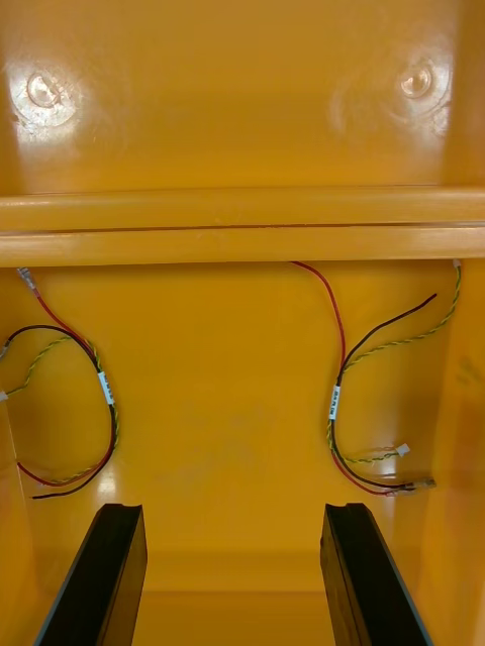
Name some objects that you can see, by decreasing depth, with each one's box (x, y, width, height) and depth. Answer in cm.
- wire harness: [294, 259, 168, 237]; 29.0 cm
- wire harness: [0, 267, 119, 233]; 28.8 cm
- yellow plastic bin: [0, 0, 485, 646]; 23.3 cm

